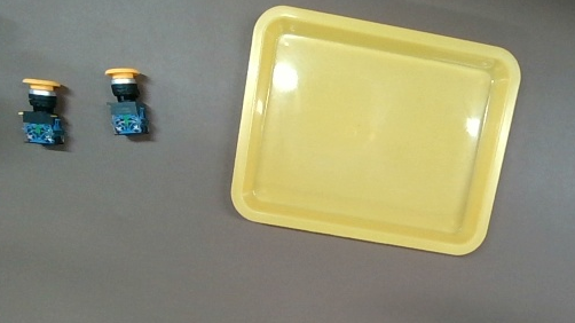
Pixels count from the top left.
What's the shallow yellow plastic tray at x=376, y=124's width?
Around 33.3 centimeters
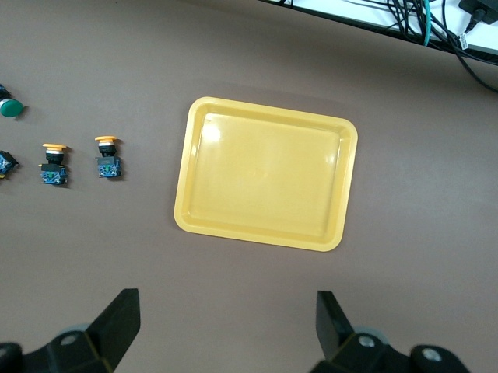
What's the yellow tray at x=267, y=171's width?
Around 33.6 centimeters
